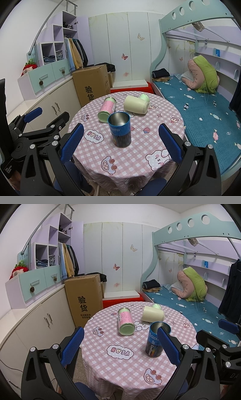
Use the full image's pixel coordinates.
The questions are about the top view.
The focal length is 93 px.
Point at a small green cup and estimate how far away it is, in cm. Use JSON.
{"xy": [144, 97], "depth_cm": 46.8}
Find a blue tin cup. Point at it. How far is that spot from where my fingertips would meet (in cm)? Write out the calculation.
Where the fingertips would meet: pixel (121, 123), depth ~ 12.9 cm
Blue tin cup: pixel (120, 129), depth ~ 24.5 cm
Ahead = object depth - fingertip depth = 24.5 - 12.9 = 11.6 cm
Right of the fingertips ~ 0.0 cm
Down from the fingertips ~ 5.0 cm
Straight-line distance = sqrt(ahead**2 + right**2 + down**2) = sqrt(11.6**2 + 0.0**2 + 5.0**2) = 12.6 cm
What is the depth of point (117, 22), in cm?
131.6
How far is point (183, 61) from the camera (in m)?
1.532
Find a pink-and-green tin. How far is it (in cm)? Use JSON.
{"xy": [107, 109], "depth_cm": 39.5}
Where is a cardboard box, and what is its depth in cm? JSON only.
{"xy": [93, 83], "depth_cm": 117.3}
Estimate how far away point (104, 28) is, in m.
1.379
